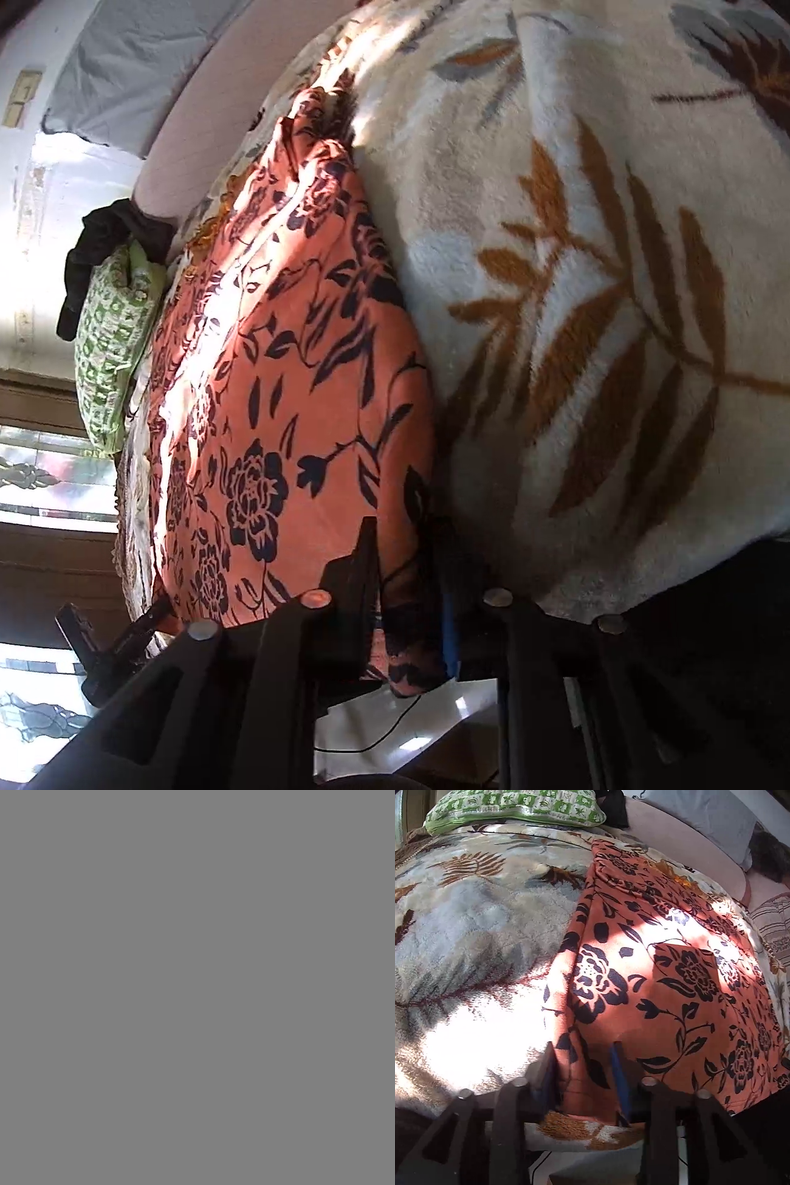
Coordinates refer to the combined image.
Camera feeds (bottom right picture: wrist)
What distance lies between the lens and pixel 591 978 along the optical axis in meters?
0.148

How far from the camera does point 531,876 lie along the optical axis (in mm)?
209

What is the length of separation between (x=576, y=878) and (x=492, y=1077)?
10.28 inches

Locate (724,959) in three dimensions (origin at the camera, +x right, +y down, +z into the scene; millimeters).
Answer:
(227, -51, 261)

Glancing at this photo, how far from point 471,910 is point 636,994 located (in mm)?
175

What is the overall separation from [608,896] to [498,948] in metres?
0.154

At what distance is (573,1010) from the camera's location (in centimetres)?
13.1

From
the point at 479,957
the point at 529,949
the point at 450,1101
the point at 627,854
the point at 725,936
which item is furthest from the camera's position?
the point at 627,854

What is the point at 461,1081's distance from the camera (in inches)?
3.46

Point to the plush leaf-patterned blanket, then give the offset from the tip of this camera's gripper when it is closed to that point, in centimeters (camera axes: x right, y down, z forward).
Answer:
(446, 942), offset (-11.8, -8.5, -0.6)

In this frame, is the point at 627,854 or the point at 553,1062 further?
the point at 627,854

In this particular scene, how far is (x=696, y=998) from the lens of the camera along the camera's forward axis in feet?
0.605

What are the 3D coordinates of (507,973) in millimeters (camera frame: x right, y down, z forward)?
(-64, -11, 131)

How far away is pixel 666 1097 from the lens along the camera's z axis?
0.214 ft

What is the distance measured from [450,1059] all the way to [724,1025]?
27.2 centimetres

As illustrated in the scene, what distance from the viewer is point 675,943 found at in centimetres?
22.1

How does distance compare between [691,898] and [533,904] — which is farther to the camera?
[691,898]

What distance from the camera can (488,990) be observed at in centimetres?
11.8
